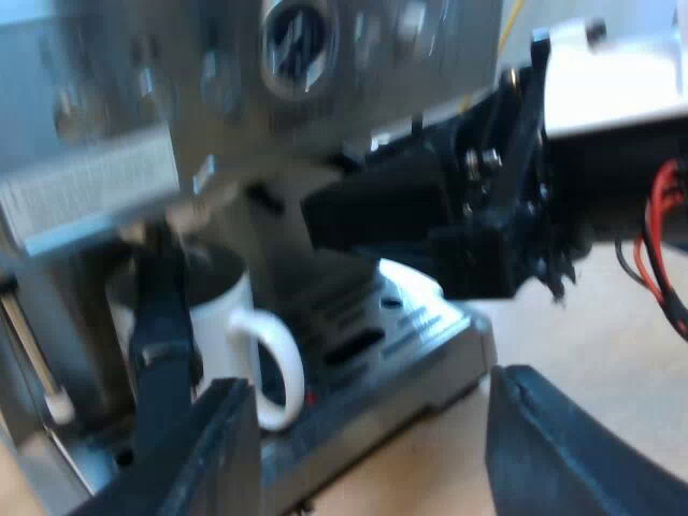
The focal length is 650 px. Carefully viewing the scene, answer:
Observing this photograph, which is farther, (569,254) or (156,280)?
(156,280)

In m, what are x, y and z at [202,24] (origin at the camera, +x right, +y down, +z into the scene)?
(-0.060, -0.099, 0.261)

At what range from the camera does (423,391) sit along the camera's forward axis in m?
0.463

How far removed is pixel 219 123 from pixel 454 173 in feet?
0.373

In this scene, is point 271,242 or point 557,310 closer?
point 271,242

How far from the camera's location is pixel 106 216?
0.869 feet

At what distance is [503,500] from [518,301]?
0.518 m

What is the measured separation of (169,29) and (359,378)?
10.41 inches

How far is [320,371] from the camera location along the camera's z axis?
1.480 feet

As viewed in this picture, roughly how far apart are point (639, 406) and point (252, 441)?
458 mm

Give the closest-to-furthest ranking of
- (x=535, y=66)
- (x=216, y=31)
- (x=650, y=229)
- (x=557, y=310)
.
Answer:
(x=650, y=229) → (x=535, y=66) → (x=216, y=31) → (x=557, y=310)

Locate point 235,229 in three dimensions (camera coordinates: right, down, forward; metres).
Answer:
(-0.080, -0.031, 0.448)

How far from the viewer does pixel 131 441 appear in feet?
1.317

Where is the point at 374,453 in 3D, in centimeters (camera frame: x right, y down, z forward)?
(1.5, 12.7, 46.3)

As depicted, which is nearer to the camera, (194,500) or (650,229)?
(194,500)

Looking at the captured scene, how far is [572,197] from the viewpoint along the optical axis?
0.662ft

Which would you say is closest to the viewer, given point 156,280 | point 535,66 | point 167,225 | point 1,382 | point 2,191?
point 535,66

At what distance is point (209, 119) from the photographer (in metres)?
0.280

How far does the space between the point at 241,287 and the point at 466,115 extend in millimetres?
187

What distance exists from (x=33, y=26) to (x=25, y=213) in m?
0.066

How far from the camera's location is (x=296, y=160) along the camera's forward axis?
323 millimetres

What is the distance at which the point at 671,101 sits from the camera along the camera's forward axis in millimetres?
175

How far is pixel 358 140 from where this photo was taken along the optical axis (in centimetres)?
34.9
